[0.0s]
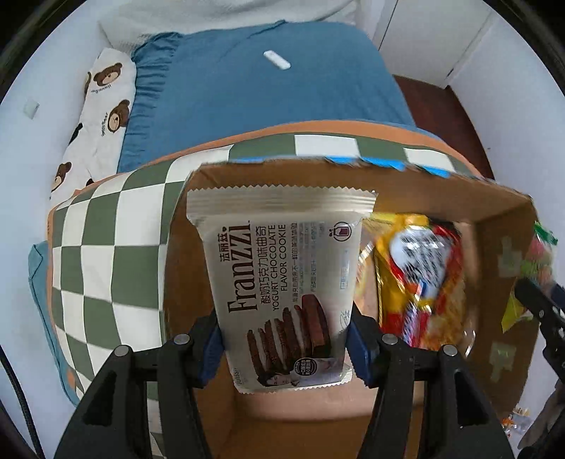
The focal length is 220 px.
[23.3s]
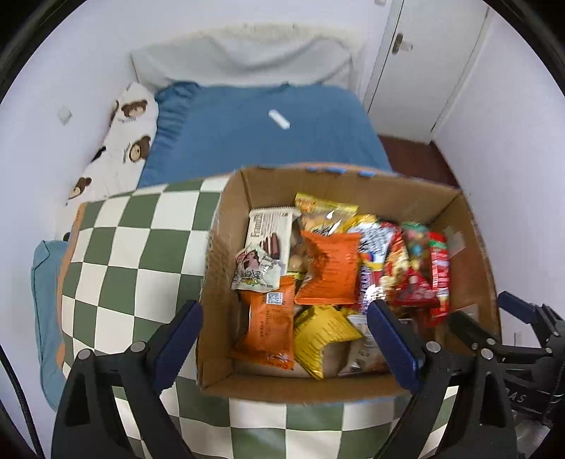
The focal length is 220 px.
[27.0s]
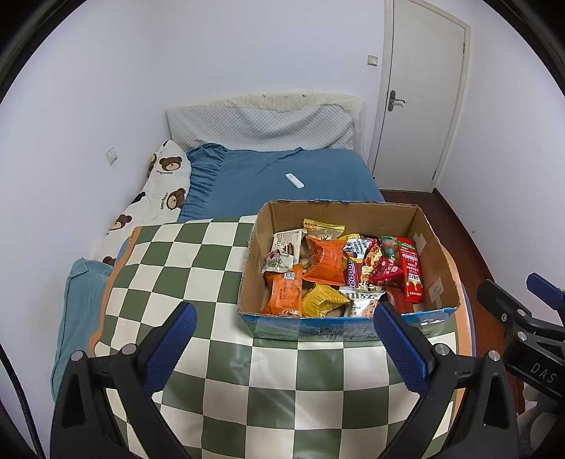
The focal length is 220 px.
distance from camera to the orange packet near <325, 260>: 366 millimetres
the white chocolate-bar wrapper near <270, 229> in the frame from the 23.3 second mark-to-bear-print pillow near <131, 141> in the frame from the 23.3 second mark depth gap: 506 millimetres
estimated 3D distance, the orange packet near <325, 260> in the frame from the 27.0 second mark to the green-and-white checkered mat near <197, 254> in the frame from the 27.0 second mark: 281 millimetres
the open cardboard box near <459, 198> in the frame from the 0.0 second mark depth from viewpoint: 146 millimetres
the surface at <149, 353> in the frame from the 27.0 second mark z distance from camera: 63 millimetres
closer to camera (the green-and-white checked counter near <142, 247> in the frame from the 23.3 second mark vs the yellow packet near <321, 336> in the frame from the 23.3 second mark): the yellow packet
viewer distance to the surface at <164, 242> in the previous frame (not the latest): 301 millimetres
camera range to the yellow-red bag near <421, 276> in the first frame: 169 millimetres
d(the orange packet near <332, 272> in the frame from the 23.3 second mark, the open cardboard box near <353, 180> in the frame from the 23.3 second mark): 117 millimetres
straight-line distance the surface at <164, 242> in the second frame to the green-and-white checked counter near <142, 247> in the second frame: 44 millimetres
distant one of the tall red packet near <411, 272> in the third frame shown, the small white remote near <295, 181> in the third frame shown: the small white remote
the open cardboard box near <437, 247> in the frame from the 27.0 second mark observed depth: 320 millimetres
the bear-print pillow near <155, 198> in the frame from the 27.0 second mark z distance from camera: 1082 millimetres
